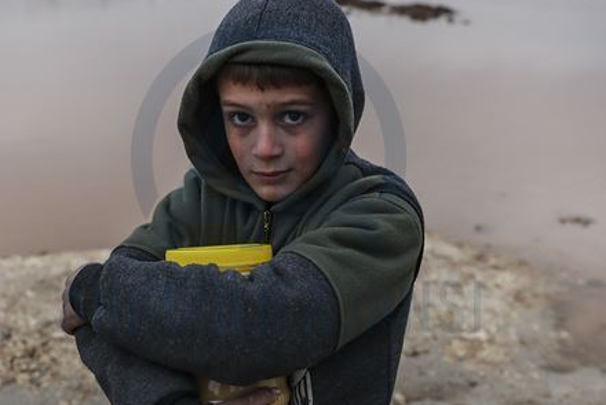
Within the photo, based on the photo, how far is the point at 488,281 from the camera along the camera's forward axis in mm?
5151

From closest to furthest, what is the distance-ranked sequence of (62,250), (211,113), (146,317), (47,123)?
1. (146,317)
2. (211,113)
3. (62,250)
4. (47,123)

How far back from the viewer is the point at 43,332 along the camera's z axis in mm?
4402

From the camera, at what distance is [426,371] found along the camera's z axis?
4.13 metres

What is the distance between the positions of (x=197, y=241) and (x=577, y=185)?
622 cm

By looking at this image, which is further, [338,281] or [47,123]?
[47,123]

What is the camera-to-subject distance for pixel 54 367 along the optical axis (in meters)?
4.11

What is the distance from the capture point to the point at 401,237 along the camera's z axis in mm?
1316

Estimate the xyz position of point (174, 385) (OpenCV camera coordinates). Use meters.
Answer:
(-0.18, 0.25, 1.26)

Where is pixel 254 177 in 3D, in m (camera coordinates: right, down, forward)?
(-0.08, -0.04, 1.48)

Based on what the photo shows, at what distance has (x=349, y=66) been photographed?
4.66ft

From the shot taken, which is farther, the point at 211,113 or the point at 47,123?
the point at 47,123

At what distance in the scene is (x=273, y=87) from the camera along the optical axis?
55.3 inches

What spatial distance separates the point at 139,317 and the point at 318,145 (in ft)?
1.39

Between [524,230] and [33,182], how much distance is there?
3.90 meters

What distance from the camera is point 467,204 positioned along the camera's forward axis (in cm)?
680

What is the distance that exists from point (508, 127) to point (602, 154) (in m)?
1.10

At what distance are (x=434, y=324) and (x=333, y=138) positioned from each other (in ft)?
10.5

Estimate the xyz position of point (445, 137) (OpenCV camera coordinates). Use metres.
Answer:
(1.35, -0.62, 8.69)

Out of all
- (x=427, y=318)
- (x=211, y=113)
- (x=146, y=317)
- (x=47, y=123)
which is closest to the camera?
(x=146, y=317)

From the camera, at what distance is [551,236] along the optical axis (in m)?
6.15

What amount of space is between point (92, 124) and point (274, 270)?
833 cm

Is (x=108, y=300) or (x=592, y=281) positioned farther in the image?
(x=592, y=281)
